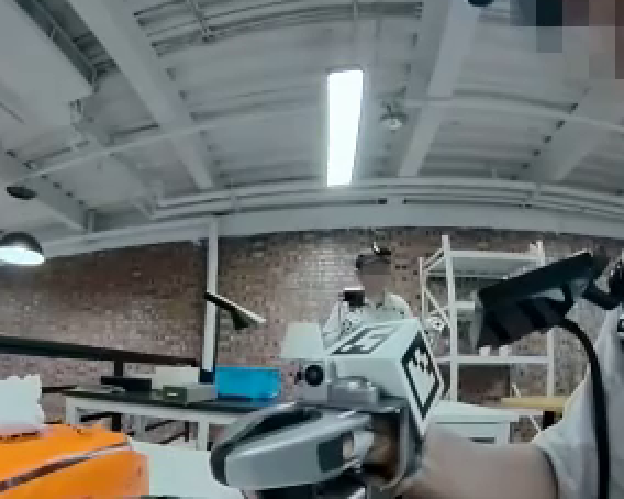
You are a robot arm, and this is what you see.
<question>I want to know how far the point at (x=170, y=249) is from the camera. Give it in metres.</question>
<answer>around 3.824 metres</answer>
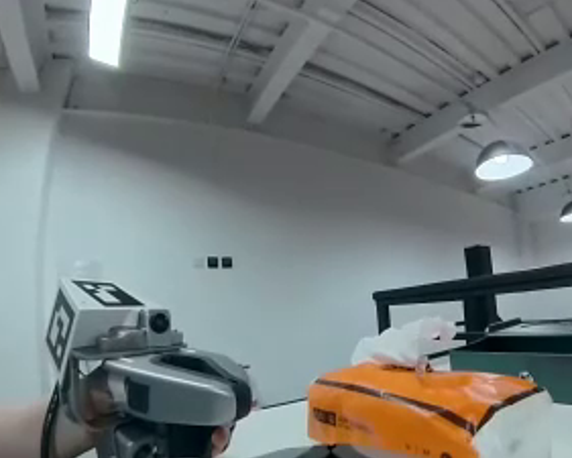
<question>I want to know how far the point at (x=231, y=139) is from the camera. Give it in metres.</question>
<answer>around 2.922 metres</answer>
